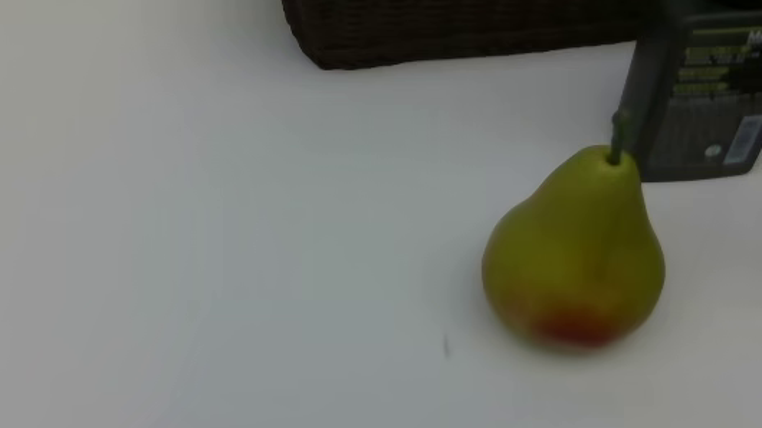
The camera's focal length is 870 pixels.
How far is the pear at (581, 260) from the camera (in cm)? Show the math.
True span ≈ 7.1 cm
Edge pixels: (507, 326), (644, 206)
Span in pixels = √((644 − 507)² + (326 − 206)²) = 182 px
Distance from the camera = focal length × true span / span in pixels = 870 × 7.1 / 182 = 33.9 cm
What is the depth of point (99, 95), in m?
0.479
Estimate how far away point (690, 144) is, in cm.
40.1
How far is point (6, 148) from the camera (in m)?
0.454
